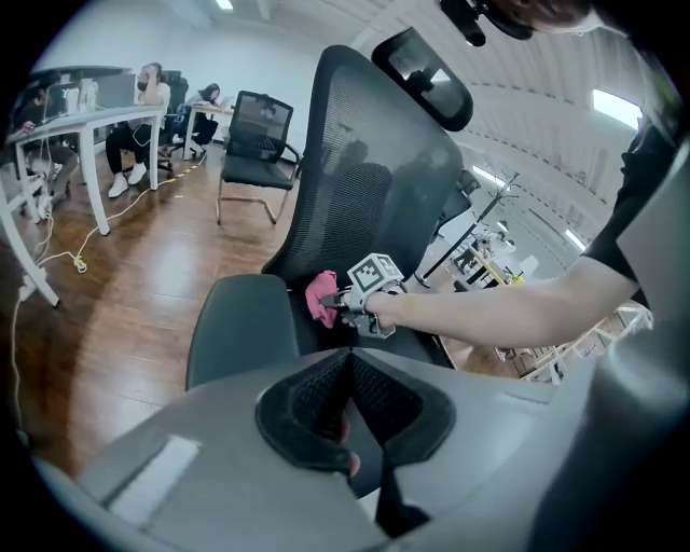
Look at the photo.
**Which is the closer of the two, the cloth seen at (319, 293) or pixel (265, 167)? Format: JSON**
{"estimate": "cloth seen at (319, 293)"}

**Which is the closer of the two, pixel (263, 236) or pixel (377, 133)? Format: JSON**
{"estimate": "pixel (377, 133)"}

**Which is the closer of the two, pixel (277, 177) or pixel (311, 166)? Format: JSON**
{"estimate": "pixel (311, 166)"}

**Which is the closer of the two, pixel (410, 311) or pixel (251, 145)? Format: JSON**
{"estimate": "pixel (410, 311)"}

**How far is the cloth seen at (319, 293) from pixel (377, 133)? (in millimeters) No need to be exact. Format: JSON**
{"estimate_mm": 367}

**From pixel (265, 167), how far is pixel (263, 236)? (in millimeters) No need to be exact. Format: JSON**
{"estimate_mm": 519}

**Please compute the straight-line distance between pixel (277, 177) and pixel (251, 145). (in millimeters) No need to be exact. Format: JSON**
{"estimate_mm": 371}

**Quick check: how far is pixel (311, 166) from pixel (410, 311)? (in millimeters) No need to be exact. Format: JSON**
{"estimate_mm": 302}

